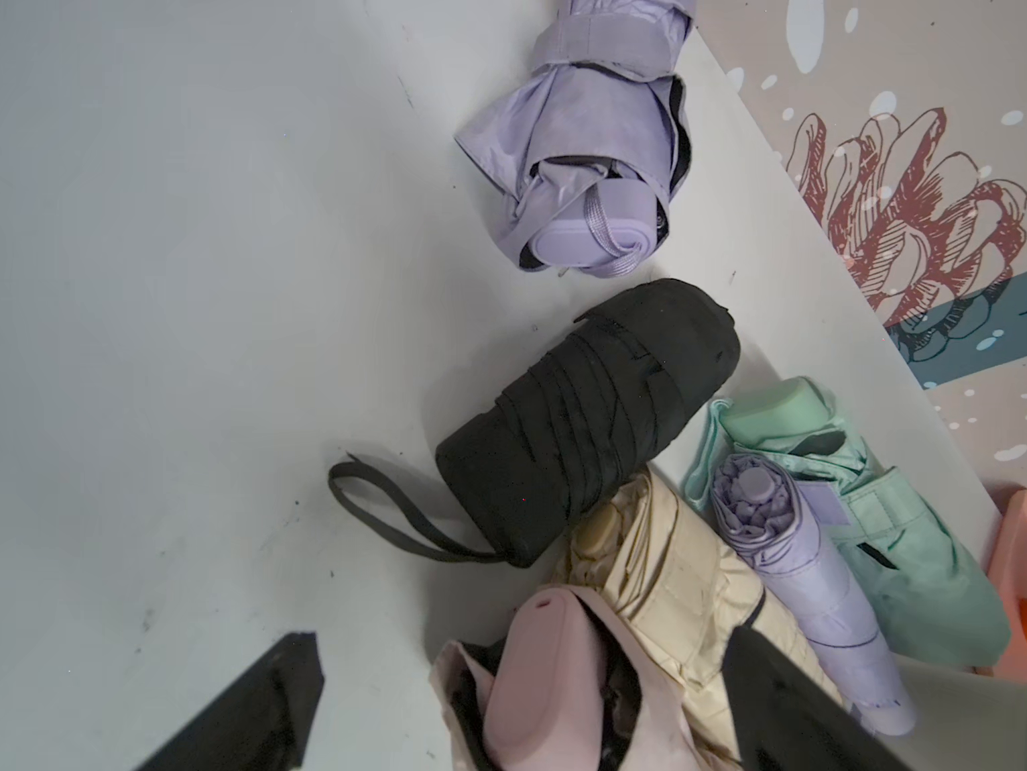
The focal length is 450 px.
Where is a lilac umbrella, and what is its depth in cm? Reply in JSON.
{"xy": [582, 146], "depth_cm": 18.7}
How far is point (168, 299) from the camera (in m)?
0.148
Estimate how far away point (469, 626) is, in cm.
17.6
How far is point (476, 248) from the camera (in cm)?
21.2
